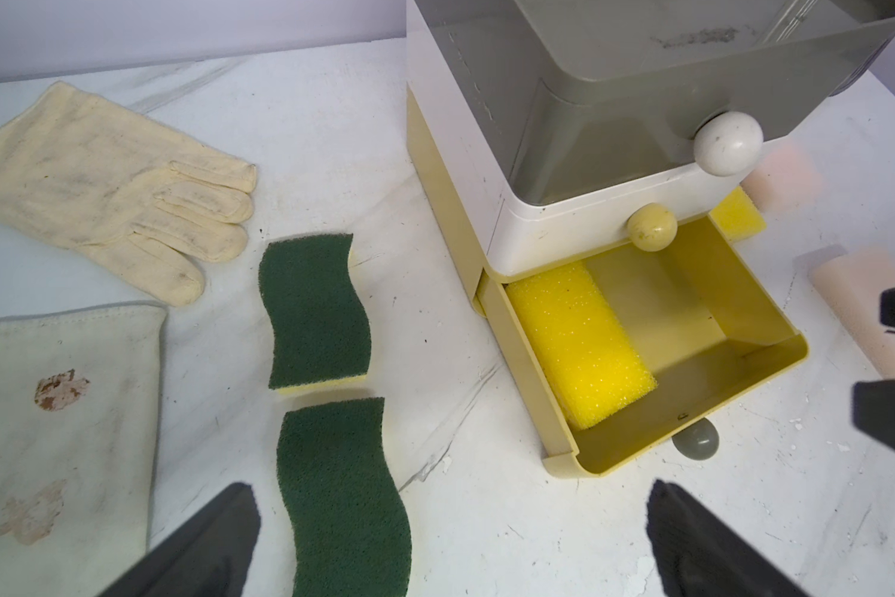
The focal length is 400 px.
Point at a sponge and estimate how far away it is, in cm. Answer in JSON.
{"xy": [317, 314], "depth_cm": 30.0}
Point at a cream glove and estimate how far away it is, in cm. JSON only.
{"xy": [90, 176], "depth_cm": 34.9}
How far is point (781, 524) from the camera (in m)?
0.29
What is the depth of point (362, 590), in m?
0.23
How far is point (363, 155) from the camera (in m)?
0.40
